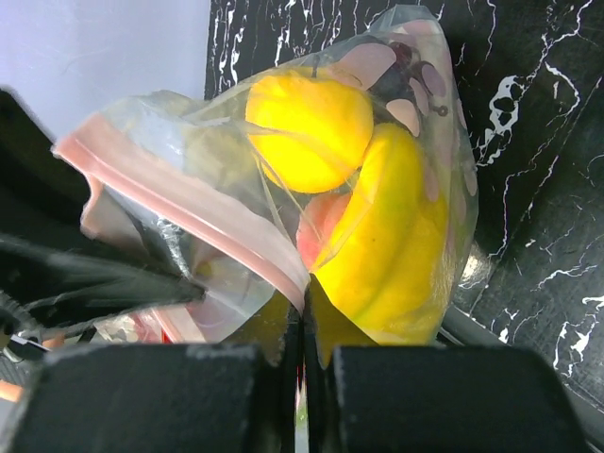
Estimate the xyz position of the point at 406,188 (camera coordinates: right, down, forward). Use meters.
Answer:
(0.051, -0.021, 0.188)

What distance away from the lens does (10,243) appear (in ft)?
0.461

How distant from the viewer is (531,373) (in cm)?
3.3

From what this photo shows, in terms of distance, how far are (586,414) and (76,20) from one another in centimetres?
79.9

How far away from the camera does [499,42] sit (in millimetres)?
286

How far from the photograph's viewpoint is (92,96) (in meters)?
0.637

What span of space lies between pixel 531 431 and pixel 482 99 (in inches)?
12.82

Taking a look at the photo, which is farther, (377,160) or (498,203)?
(498,203)

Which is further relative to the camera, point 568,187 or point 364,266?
point 568,187

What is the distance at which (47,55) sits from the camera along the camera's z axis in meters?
0.573

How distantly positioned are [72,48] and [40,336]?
59.5 centimetres

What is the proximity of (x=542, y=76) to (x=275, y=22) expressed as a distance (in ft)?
1.159

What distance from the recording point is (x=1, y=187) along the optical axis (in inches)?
6.04

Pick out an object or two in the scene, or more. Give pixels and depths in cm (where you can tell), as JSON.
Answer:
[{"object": "lemon", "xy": [311, 132]}, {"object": "grapes", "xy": [398, 79]}, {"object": "peach", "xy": [320, 227]}, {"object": "bananas", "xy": [387, 237], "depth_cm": 18.1}]

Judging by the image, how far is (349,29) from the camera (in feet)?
1.302

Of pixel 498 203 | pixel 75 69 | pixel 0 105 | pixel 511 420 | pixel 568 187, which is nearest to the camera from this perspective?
pixel 511 420

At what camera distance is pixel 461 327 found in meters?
0.355

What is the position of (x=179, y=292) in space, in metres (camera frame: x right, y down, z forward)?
(-0.057, 0.028, 0.168)
